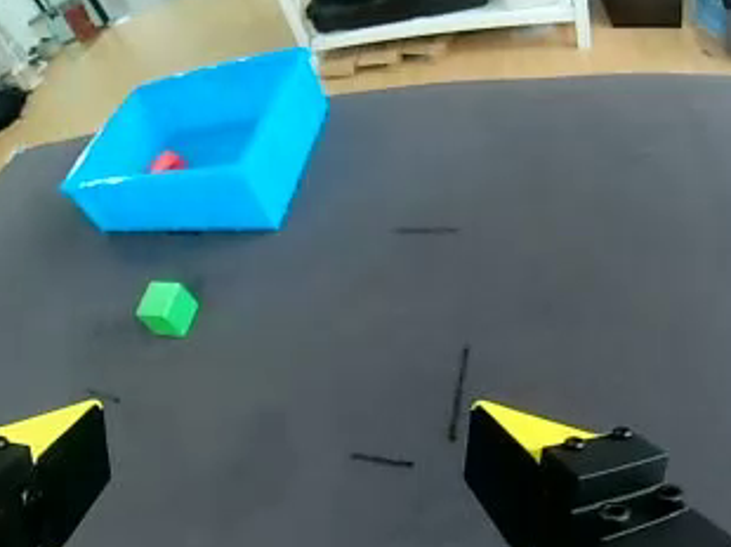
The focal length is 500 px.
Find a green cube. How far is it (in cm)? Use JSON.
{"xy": [168, 307], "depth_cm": 35.3}
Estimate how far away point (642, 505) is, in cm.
6.7
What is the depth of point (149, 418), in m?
0.329
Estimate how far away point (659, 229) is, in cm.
26.9
